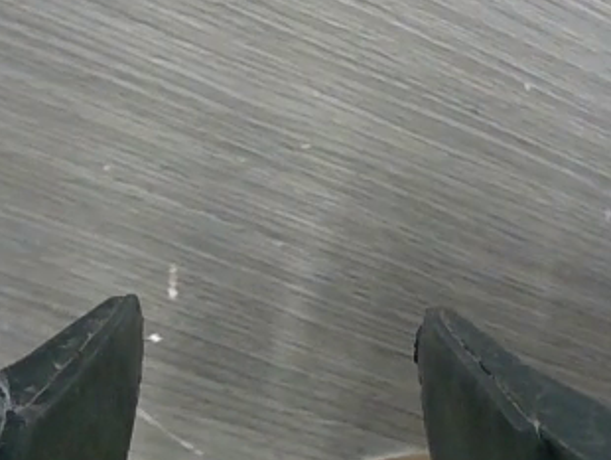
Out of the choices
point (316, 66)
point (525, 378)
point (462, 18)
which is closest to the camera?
point (525, 378)

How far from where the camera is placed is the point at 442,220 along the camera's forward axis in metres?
0.266

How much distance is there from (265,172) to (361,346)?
6.4cm

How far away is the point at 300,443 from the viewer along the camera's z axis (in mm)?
238

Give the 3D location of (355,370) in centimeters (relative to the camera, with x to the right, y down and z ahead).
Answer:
(1.6, 4.4, 24.7)

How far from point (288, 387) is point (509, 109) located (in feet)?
0.423

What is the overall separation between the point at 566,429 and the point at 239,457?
16.0 centimetres

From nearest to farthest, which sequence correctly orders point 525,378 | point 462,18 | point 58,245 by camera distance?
point 525,378 < point 58,245 < point 462,18

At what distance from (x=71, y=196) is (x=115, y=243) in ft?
0.063

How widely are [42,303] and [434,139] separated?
141 millimetres

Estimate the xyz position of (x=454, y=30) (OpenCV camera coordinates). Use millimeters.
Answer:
(54, -72, 281)

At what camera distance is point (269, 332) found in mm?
241

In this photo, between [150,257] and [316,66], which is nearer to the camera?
[150,257]

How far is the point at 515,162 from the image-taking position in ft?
0.913

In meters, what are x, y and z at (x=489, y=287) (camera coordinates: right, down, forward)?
(0.063, 0.020, 0.266)

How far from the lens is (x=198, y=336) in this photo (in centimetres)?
23.5

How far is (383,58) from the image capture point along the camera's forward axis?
0.271 metres

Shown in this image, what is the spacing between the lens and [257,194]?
248 mm

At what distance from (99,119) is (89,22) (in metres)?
0.032

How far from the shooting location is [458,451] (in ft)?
0.380

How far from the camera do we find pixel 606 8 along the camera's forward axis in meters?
0.303

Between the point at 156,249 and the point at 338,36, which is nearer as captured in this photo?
the point at 156,249

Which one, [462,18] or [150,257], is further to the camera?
[462,18]
